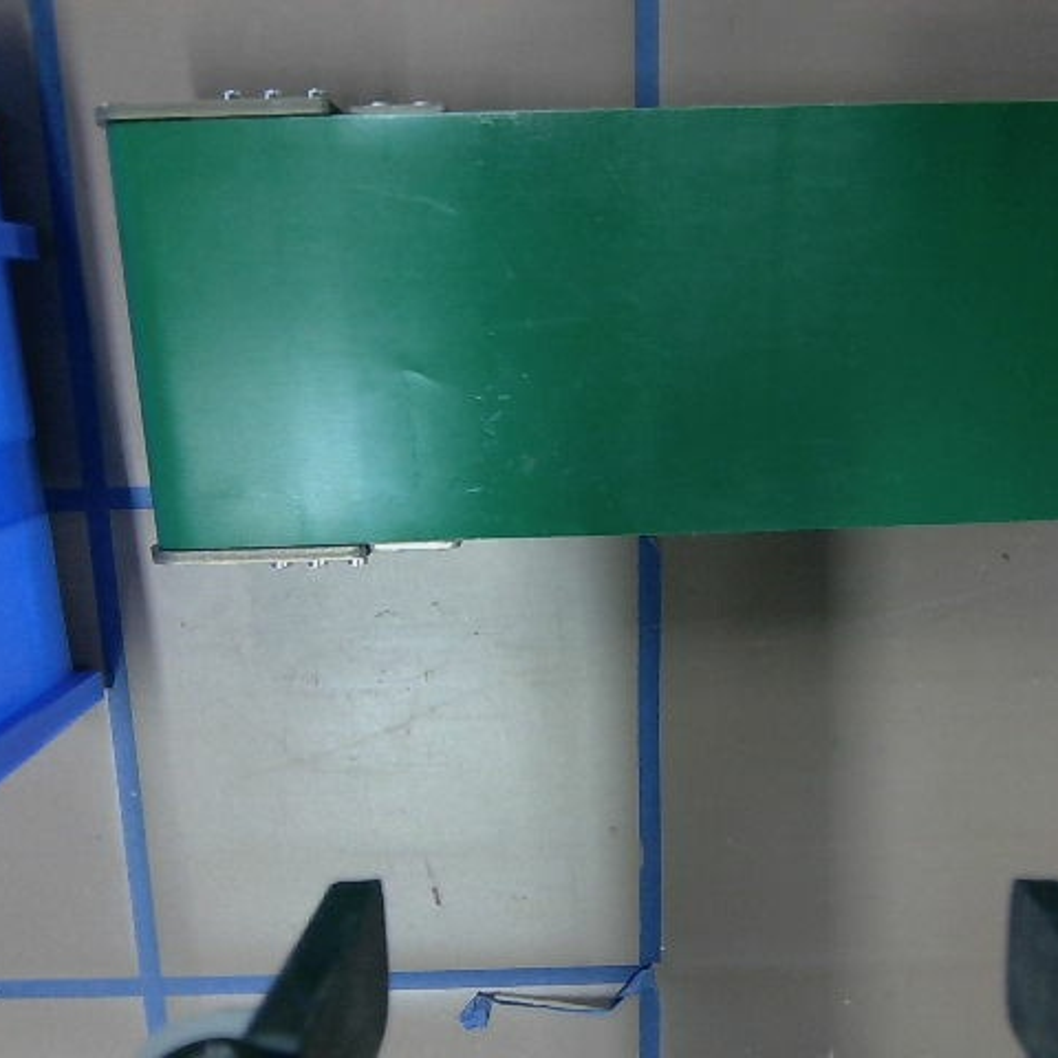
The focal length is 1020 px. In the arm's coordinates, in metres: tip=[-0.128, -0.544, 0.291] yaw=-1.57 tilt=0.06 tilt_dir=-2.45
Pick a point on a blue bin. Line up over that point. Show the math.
Blue bin: pixel (1, 688)
Going straight down, the gripper lands at: (635, 557)
Error right in the picture ≈ -0.250 m
Error up in the picture ≈ -0.035 m
Picture right, in the arm's axes = (cos(yaw), sin(yaw)) = (cos(-1.57), sin(-1.57)) = (0.001, -1.000)
Picture up, in the arm's axes = (-sin(yaw), cos(yaw)) = (1.000, 0.001)
Move = error right × picture right + error up × picture up = -0.250 × (0.001, -1.000) + (-0.035) × (1.000, 0.001) = (-0.035, 0.250) m
Target = tip + move = (-0.128, -0.544) + (-0.035, 0.250) = (-0.163, -0.294) m
Distance to move = √((-0.035)² + 0.250²) = 0.252 m
Lined up before moving (within 0.02 m)? 0.252 ≥ 0.02, so no
